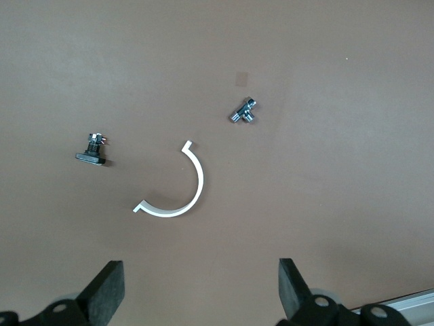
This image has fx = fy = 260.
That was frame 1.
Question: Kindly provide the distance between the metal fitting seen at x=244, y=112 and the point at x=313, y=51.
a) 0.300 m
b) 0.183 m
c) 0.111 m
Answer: b)

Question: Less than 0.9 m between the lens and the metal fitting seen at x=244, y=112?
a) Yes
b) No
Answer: a)

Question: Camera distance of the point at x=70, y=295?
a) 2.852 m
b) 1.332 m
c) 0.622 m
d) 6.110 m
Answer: c)

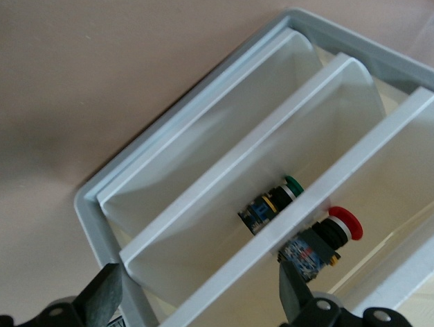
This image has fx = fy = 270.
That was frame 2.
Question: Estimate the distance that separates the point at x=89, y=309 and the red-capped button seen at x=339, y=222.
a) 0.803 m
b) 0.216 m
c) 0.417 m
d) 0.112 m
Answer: b)

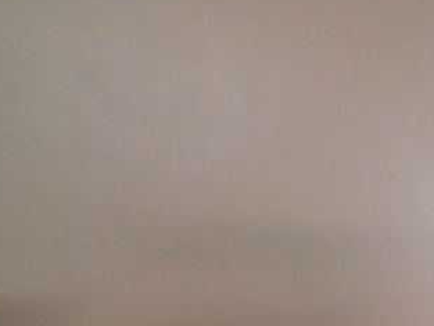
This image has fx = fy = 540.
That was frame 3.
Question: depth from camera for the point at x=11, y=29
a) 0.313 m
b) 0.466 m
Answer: a)

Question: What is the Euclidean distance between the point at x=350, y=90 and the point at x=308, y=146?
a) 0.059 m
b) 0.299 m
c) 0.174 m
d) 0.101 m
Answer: a)

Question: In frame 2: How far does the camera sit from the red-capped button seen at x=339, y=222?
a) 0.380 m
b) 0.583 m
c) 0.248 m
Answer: c)

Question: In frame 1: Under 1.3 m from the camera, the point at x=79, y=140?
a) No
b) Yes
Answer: b)

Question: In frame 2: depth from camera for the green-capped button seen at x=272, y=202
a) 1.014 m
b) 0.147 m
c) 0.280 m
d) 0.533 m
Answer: c)

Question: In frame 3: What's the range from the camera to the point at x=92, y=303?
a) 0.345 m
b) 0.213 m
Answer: a)

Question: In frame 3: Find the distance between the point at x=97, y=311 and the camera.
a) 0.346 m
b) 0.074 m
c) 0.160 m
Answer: a)

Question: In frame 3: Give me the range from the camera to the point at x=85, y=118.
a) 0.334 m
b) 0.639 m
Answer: a)

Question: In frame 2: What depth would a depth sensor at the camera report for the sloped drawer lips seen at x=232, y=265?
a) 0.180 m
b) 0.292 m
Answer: a)

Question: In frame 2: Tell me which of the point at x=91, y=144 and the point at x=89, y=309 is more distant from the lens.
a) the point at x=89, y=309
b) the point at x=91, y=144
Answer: b)

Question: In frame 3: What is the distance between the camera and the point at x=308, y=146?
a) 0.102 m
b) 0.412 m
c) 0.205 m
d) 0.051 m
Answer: b)

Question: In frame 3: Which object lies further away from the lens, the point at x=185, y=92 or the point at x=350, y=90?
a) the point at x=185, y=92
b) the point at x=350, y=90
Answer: b)

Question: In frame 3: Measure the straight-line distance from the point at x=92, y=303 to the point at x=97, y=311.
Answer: 0.007 m.

